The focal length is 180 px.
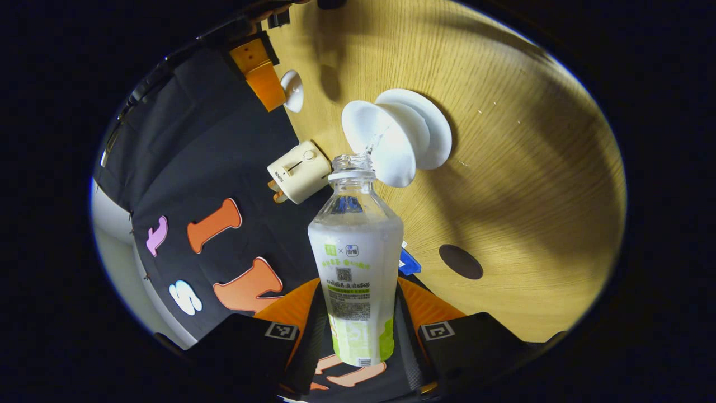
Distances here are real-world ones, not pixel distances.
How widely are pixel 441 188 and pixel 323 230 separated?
191 mm

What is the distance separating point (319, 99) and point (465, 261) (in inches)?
18.49

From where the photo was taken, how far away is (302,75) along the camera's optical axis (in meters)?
0.27

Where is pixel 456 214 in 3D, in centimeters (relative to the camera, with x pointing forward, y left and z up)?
(23.0, -14.2, -1.6)

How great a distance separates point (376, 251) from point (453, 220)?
0.21 meters

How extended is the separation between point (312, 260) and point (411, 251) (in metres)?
0.34

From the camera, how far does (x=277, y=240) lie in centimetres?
60.4

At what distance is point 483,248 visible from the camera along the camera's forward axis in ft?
0.72

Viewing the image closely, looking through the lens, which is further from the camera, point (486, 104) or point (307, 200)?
point (307, 200)

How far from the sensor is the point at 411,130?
0.417 feet

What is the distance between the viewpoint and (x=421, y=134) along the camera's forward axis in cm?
13.5

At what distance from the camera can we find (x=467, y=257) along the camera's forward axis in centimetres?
27.4

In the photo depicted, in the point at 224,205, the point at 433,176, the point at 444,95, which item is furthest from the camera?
the point at 224,205

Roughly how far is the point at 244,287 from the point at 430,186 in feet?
2.24

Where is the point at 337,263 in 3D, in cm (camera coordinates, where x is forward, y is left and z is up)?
(8.8, 1.1, -3.4)

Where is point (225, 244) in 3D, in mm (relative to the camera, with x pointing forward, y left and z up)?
(550, 523, -177)

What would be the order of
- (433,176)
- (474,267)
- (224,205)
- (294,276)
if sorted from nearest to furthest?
(433,176), (474,267), (294,276), (224,205)

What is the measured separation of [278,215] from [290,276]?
27.1 cm

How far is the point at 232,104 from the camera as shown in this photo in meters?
0.60

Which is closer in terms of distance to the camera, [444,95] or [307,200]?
[444,95]

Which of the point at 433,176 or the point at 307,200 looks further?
the point at 307,200

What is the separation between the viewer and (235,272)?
506mm

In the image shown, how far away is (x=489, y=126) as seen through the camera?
0.340 ft
